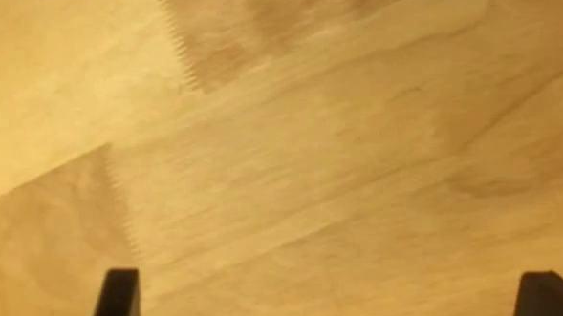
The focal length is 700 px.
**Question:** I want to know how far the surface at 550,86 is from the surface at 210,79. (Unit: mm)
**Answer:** 135 millimetres

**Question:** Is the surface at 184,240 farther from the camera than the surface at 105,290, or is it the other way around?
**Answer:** the surface at 184,240

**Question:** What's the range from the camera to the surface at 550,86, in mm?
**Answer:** 275 millimetres

